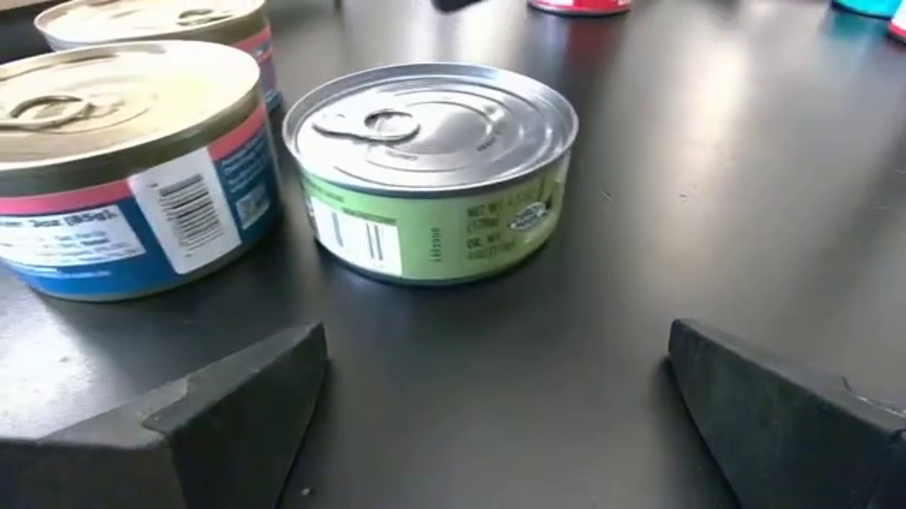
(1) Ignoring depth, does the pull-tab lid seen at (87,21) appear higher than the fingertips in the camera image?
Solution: Yes.
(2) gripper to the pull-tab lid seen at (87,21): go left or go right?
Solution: Left.
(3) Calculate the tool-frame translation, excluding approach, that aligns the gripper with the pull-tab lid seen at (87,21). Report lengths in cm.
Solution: Left 15.4 cm, then up 8.2 cm.
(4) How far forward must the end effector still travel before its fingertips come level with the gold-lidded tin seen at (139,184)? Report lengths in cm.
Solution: 0.8 cm.
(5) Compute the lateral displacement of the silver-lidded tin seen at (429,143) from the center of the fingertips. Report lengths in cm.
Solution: Left 1.7 cm.
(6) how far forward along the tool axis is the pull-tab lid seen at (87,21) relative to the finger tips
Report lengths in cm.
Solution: 10.0 cm.
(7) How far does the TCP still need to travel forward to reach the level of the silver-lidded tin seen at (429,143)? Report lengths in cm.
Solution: 2.7 cm.
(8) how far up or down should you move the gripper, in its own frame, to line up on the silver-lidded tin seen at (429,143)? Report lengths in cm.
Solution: Up 4.3 cm.
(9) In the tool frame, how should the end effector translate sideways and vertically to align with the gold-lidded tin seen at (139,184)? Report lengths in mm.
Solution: Left 84 mm, then up 36 mm.
